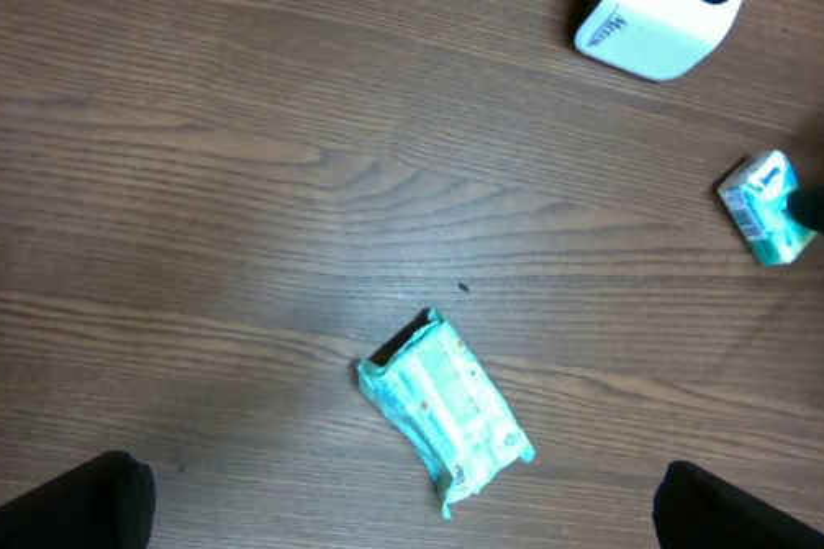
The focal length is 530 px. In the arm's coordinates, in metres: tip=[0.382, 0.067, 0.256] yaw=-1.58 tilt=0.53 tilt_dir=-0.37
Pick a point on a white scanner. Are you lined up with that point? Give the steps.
White scanner: at (651, 38)
Spot straight below the gripper: (318, 361)
Gap right in the picture ≈ 0.217 m
Gap up in the picture ≈ 0.220 m
Picture right, in the arm's axes = (cos(yaw), sin(yaw)) = (cos(-1.58), sin(-1.58)) = (-0.009, -1.000)
Picture up, in the arm's axes = (-sin(yaw), cos(yaw)) = (1.000, -0.009)
Move = gap right * picture right + gap up * picture up = 0.217 * (-0.009, -1.000) + 0.220 * (1.000, -0.009) = (0.218, -0.219) m
Target = tip + move = (0.382, 0.067) + (0.218, -0.219) = (0.600, -0.152) m
Distance to move = sqrt(0.218^2 + (-0.219)^2) = 0.309 m
Lined up (within 0.02 m)? 0.309 >= 0.02, so no
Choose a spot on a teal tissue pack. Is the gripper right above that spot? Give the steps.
Teal tissue pack: at (425, 382)
Spot straight below the gripper: (318, 361)
Gap right in the picture ≈ 0.065 m
Gap up in the picture ≈ -0.011 m
Picture right, in the arm's axes = (cos(yaw), sin(yaw)) = (cos(-1.58), sin(-1.58)) = (-0.009, -1.000)
Picture up, in the arm's axes = (-sin(yaw), cos(yaw)) = (1.000, -0.009)
Move = gap right * picture right + gap up * picture up = 0.065 * (-0.009, -1.000) + (-0.011) * (1.000, -0.009) = (-0.012, -0.065) m
Target = tip + move = (0.382, 0.067) + (-0.012, -0.065) = (0.370, 0.002) m
Distance to move = sqrt((-0.012)^2 + (-0.065)^2) = 0.066 m
Lined up (within 0.02 m)? 0.066 >= 0.02, so no
